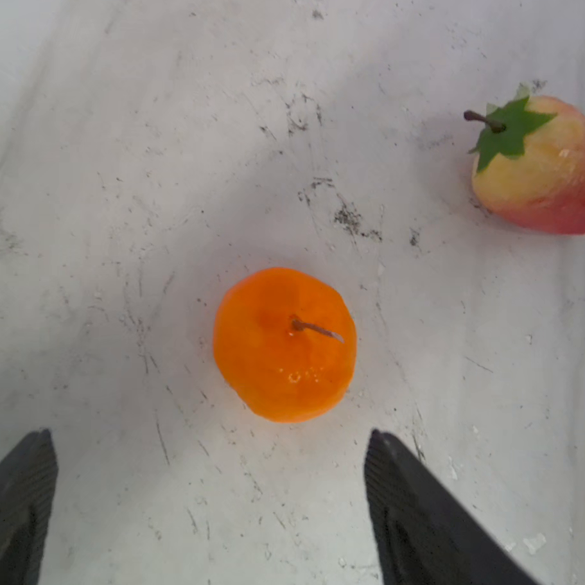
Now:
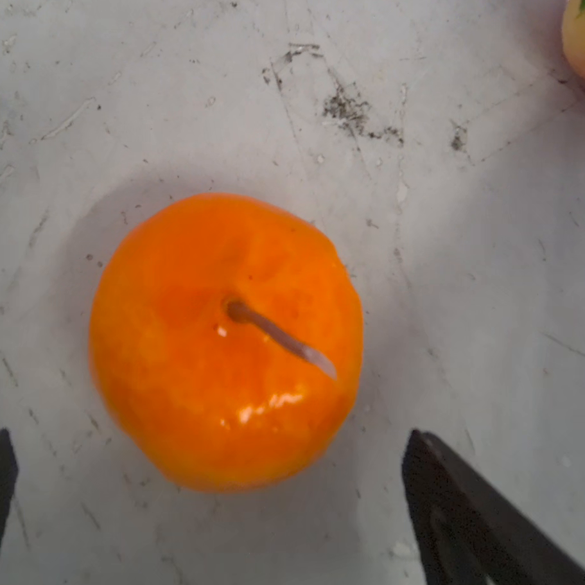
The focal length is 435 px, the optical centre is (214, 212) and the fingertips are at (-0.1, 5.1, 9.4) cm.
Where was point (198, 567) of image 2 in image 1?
[264, 479]
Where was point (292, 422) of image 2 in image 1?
[323, 378]
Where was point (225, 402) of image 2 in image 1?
[291, 367]
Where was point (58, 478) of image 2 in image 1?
[184, 426]
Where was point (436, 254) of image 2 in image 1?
[401, 306]
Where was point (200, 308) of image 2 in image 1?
[278, 322]
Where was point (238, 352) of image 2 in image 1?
[297, 344]
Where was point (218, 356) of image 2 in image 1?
[288, 345]
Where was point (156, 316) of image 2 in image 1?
[256, 325]
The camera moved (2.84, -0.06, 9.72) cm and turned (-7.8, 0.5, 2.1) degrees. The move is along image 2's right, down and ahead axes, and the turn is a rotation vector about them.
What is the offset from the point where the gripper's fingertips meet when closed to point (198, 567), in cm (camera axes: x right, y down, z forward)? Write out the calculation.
Same point in image 1: (264, 479)
Lens distortion: small
Corrected for the turn = (264, 479) rotated by (7.8, -0.5, -2.1) degrees = (265, 401)
Parallax in y = 401 - 567 = -166 px
Pixels from centre = 401 - 212 = 189 px
Depth = (focal length * move down - pixels from centre * move ahead) / parallax = (435 * (-0.06) - 189 * 9.72) / (-166) = (-26.1 - 1837.08) / (-166) = -1863.18 / (-166) = 11.2 cm
Right of the camera ≈ -0.4 cm
Down from the camera ≈ 8.6 cm
Offset = (right, down, depth) - fingertips = (-0.4, 8.6, 11.2) - (-0.1, 5.1, 9.4) = (-0.3, 3.5, 1.8) cm
Would closing now pinch that exact spot? no
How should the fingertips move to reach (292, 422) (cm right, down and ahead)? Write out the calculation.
Same point in image 1: (323, 378)
Lens distortion: small
Corrected for the turn = (323, 378) rotated by (7.8, -0.5, -2.1) degrees = (319, 309)
Parallax in y = 309 - 422 = -113 px
Pixels from centre = 309 - 212 = 97 px
Depth = (focal length * move down - pixels from centre * move ahead) / parallax = (435 * (-0.06) - 97 * 9.72) / (-113) = (-26.1 - 942.84) / (-113) = -968.94 / (-113) = 8.6 cm
Right of the camera ≈ 1.5 cm
Down from the camera ≈ 3.9 cm
Offset = (right, down, depth) - fingertips = (1.5, 3.9, 8.6) - (-0.1, 5.1, 9.4) = (1.6, -1.2, -0.8) cm
Would closing now pinch that exact spot? maybe
